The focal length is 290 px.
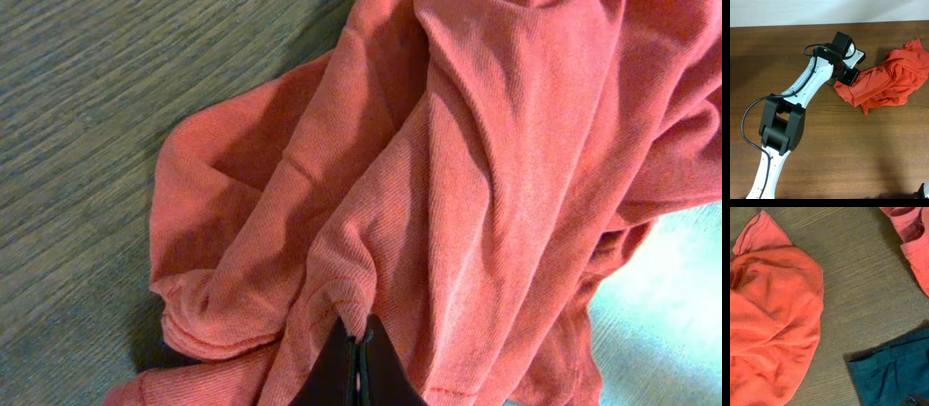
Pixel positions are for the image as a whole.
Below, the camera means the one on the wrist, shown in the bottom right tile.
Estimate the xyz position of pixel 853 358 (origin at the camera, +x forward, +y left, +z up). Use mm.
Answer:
(386, -29, -66)

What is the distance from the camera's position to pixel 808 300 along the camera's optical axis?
35.6 centimetres

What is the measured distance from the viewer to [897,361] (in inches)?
14.81

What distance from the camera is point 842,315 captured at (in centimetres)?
38.8

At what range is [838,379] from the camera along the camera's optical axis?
38.5 centimetres

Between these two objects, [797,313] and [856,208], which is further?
[856,208]

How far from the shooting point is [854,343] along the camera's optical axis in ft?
1.27

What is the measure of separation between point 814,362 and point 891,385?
9.5 cm

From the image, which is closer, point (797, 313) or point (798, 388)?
point (797, 313)

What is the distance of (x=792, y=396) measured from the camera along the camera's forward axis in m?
0.36

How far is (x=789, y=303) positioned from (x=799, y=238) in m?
0.10

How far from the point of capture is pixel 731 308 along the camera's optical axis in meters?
0.32

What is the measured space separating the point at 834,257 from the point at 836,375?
0.15 metres

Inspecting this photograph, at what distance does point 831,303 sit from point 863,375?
0.10 m

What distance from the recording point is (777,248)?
0.39 metres

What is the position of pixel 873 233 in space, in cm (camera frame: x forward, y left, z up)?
(39.1, -5.4, 9.4)

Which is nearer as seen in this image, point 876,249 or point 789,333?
point 789,333

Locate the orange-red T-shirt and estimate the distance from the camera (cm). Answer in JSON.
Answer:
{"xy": [748, 339], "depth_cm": 32.3}
